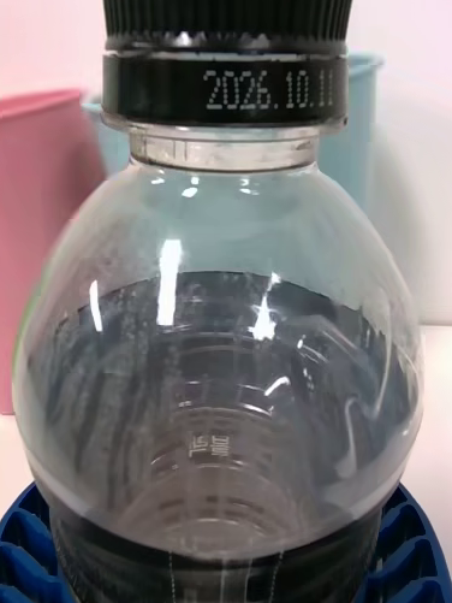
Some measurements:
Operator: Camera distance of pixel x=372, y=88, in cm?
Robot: Around 23.8 cm
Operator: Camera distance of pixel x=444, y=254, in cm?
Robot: Around 38.4 cm
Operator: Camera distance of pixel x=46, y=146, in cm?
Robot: Around 29.5 cm
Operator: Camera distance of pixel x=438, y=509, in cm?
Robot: Around 26.6 cm
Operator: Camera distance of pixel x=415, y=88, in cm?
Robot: Around 32.9 cm
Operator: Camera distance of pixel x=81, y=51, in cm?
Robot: Around 36.8 cm
